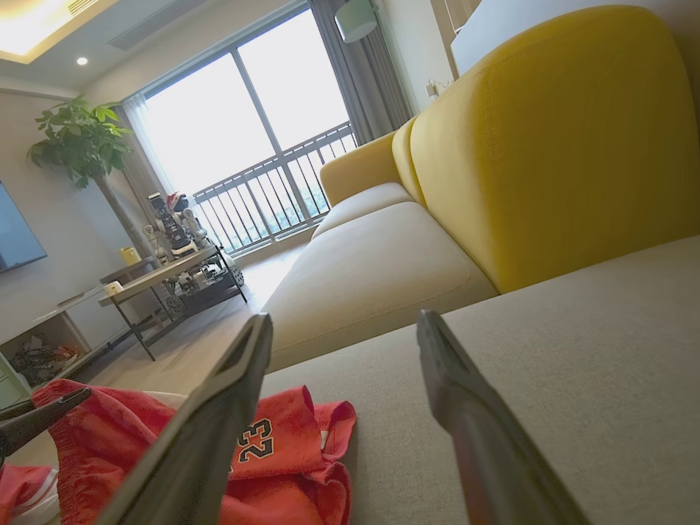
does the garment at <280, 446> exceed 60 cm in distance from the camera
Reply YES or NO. NO
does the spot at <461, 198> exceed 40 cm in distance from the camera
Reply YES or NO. YES
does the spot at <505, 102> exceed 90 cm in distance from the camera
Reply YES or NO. NO
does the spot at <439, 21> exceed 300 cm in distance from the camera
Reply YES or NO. NO
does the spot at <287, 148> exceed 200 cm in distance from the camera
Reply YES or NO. YES
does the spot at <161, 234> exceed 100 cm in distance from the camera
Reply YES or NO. YES
